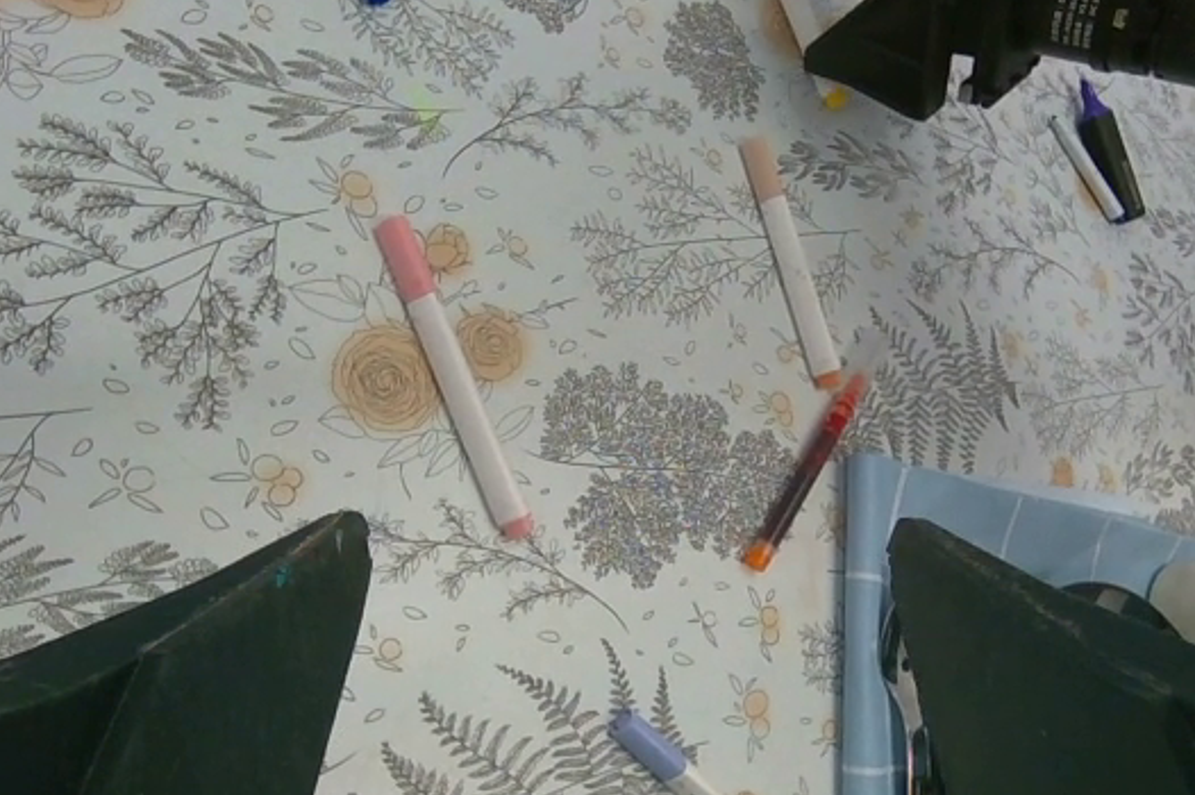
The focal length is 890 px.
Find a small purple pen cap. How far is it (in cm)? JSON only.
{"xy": [632, 732], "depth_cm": 32.9}
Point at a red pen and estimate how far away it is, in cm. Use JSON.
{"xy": [839, 419], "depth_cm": 41.2}
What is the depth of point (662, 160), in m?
0.396
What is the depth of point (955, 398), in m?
0.472
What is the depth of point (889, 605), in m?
0.397
